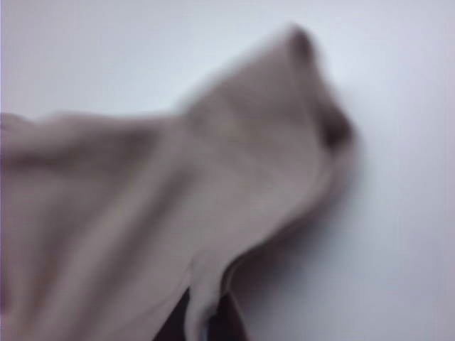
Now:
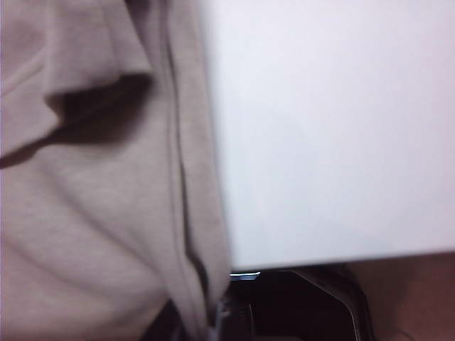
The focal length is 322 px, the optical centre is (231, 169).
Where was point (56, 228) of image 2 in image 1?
out of view
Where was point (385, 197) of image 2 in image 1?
out of view
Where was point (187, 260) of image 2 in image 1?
out of view
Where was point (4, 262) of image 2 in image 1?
out of view
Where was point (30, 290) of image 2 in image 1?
out of view
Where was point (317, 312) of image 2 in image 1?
out of view
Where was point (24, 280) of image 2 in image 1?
out of view
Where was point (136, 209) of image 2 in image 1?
out of view
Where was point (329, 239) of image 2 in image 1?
out of view
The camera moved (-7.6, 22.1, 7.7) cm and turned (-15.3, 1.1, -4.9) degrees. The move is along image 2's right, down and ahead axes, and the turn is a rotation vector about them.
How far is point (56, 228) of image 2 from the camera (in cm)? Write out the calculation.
Match in image 1: out of view, so can't triangulate
Depth by eye ≈ 11.8 cm
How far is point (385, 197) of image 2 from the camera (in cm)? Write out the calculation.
Match in image 1: out of view, so can't triangulate
Depth by eye ≈ 8.3 cm
